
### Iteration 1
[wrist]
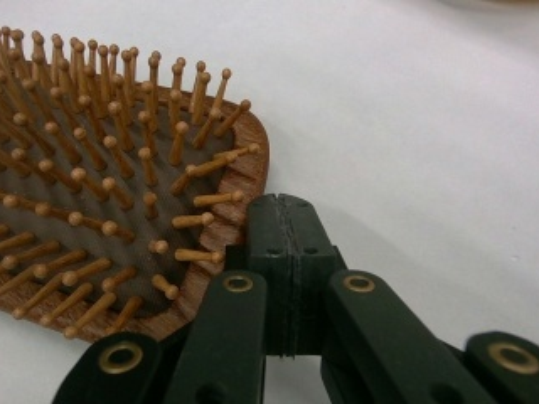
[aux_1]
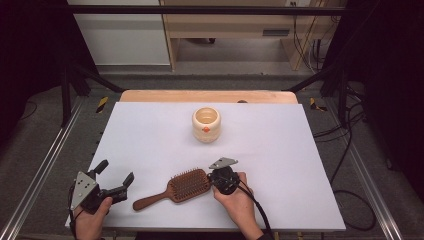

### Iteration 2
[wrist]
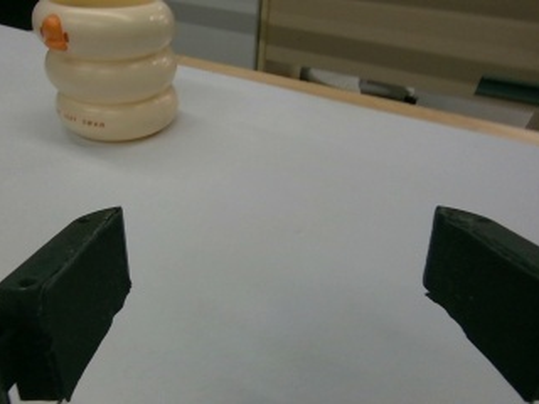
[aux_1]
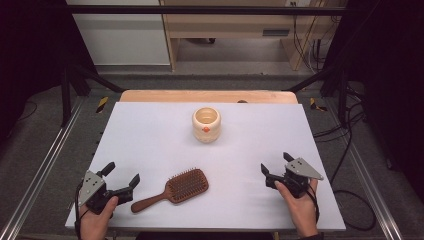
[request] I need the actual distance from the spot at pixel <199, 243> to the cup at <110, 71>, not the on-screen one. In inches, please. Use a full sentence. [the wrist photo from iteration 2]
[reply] distance from the spot at pixel <199, 243> to the cup at <110, 71> is roughly 5.7 inches
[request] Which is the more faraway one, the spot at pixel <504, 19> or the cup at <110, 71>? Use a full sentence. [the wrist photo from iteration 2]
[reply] Between the spot at pixel <504, 19> and the cup at <110, 71>, the greater distance from the camera belongs to the spot at pixel <504, 19>.
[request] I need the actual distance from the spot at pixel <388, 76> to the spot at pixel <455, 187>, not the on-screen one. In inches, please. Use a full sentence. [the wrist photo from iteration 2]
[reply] Between the spot at pixel <388, 76> and the spot at pixel <455, 187>, the distance is 47.1 inches.
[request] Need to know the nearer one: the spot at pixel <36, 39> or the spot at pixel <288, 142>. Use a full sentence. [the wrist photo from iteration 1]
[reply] For the spot at pixel <36, 39> versus the spot at pixel <288, 142>, closer to the camera is the spot at pixel <36, 39>.
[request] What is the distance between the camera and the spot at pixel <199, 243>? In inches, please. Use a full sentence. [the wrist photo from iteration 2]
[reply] The z-distance from the camera to the spot at pixel <199, 243> is 8.3 inches.
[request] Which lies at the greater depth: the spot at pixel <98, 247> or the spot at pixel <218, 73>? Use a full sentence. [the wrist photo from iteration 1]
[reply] Depth comparison of the spot at pixel <98, 247> and the spot at pixel <218, 73>: the farther is the spot at pixel <218, 73>.
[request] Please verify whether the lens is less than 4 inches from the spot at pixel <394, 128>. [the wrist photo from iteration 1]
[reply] no
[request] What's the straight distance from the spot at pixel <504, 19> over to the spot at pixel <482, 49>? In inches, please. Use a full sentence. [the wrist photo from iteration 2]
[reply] As the crow flies, the spot at pixel <504, 19> to the spot at pixel <482, 49> is 3.7 inches.
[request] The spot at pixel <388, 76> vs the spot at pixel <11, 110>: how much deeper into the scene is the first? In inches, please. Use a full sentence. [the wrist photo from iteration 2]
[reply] The front-to-back separation from the spot at pixel <11, 110> back to the spot at pixel <388, 76> is 40.7 inches.
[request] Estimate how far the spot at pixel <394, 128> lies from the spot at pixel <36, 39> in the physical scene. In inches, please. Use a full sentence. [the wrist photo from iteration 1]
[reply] distance from the spot at pixel <36, 39> to the spot at pixel <394, 128> is roughly 4.6 inches
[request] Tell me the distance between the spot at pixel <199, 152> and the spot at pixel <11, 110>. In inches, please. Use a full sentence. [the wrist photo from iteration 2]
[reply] The distance separating the spot at pixel <199, 152> and the spot at pixel <11, 110> is roughly 7.6 inches.
